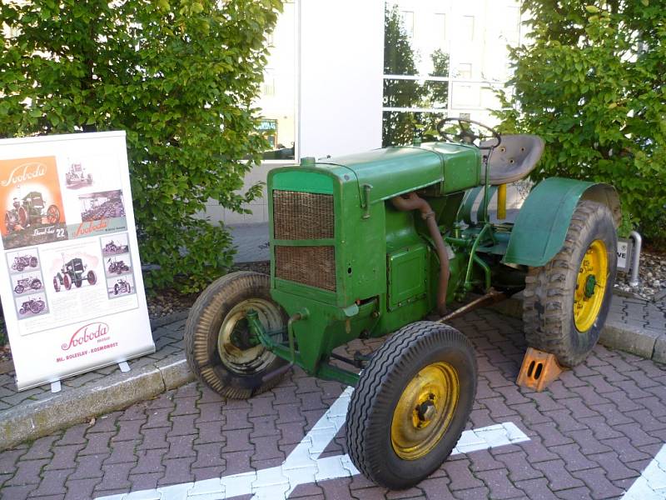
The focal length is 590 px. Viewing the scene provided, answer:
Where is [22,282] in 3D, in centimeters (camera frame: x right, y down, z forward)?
(-185, 19, 349)

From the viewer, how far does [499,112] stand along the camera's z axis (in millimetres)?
5500

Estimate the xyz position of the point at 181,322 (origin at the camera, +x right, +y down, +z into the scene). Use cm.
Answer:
(-120, 57, 462)

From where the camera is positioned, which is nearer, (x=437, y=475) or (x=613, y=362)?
(x=437, y=475)

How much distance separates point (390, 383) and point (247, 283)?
4.21 ft

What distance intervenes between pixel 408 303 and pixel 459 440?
0.79m

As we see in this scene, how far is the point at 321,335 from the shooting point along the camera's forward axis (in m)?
3.04

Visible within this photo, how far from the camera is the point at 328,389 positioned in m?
3.83

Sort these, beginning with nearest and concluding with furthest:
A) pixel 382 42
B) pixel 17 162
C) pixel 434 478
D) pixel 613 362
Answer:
pixel 434 478 < pixel 17 162 < pixel 613 362 < pixel 382 42

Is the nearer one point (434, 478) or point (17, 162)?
point (434, 478)

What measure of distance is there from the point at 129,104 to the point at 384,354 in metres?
2.93

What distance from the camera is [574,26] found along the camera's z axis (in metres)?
5.44

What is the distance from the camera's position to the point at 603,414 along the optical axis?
3449 millimetres

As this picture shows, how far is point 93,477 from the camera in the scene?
9.64 ft

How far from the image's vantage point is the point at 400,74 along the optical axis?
9.23m

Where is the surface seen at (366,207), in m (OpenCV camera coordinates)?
(0.17, -0.21, 2.88)

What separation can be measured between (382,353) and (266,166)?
234 inches

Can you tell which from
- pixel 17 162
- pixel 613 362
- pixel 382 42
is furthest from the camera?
pixel 382 42

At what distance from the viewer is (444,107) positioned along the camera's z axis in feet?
31.3

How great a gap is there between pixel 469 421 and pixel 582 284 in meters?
1.31

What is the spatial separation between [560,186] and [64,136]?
3151mm

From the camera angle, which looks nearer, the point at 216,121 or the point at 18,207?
the point at 18,207

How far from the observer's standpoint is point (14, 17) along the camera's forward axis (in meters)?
3.97
